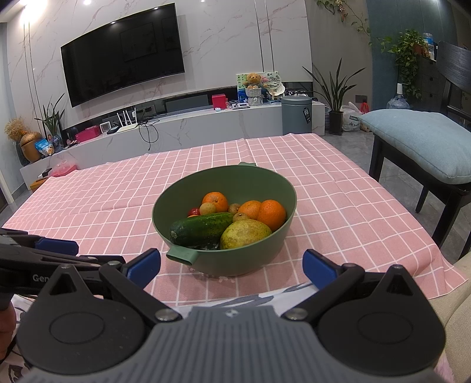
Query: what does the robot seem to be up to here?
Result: reaching toward a bowl of produce
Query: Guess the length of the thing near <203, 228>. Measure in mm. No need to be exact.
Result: 77 mm
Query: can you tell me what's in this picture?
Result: a black gripper is in front of a green bowl of fruit and veg on a white tiled surface, with a dark screen, plants and a blue-cushioned seat around the room.
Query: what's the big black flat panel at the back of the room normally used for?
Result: it looks like a tv screen, which is for watching shows or videos.
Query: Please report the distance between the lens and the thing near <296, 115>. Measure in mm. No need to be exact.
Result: 1556 mm
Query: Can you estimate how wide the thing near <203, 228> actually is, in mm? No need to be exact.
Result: 40 mm
